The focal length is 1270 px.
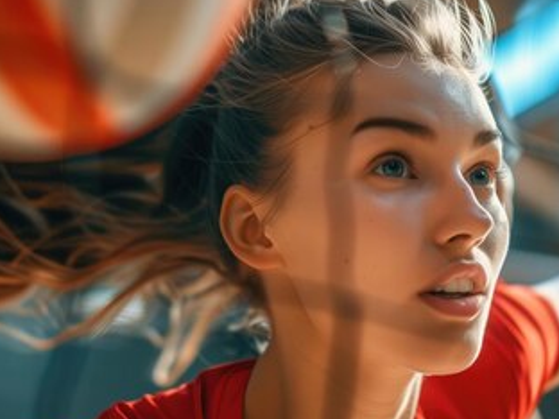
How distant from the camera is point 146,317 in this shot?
3.93ft

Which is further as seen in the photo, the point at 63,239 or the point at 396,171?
the point at 63,239

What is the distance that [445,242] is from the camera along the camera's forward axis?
76 centimetres

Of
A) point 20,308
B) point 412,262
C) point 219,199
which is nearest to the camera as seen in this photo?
point 412,262

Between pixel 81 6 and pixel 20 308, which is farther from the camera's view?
pixel 20 308

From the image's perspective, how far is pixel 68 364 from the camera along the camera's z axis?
219 centimetres

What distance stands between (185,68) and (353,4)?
0.15 meters

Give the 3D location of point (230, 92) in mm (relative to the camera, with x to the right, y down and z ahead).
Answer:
(-35, -83, 899)

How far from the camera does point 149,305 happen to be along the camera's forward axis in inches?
46.4

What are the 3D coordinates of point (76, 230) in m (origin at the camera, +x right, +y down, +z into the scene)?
(-0.17, 0.02, 1.07)

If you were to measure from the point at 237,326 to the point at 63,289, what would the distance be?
149mm

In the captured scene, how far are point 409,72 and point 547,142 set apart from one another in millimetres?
3422

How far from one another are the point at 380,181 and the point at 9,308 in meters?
0.47

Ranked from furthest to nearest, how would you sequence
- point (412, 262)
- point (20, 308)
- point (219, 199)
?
point (20, 308) > point (219, 199) > point (412, 262)

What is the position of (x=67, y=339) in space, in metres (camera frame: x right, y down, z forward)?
(-0.18, 0.11, 1.08)

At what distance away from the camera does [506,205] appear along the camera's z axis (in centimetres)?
91

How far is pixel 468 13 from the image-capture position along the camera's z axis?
0.95 m

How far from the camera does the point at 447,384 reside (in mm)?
1046

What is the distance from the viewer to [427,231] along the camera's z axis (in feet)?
2.49

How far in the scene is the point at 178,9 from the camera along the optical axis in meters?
0.95

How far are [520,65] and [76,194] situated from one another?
254 cm

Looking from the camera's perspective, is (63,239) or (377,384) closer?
(377,384)

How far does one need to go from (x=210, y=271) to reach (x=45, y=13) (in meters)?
0.25
